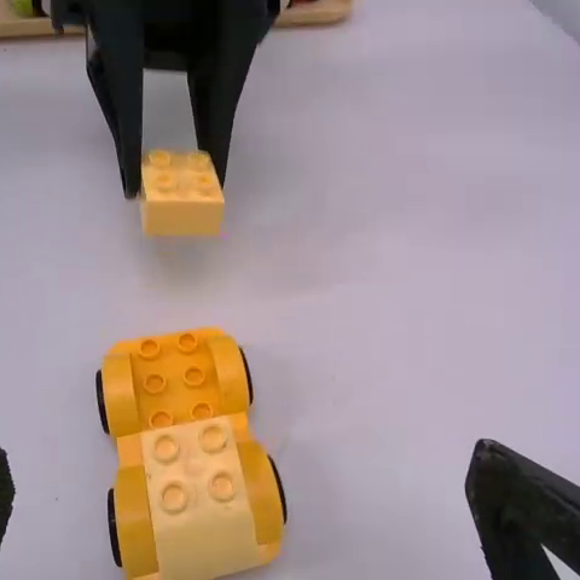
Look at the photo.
[INFO] measured depth of the pale yellow block: 19.1 cm
[INFO] the pale yellow block lateral offset from jaws: 2.2 cm to the left
[INFO] Up/down to aim the gripper at the pale yellow block (camera frame): up
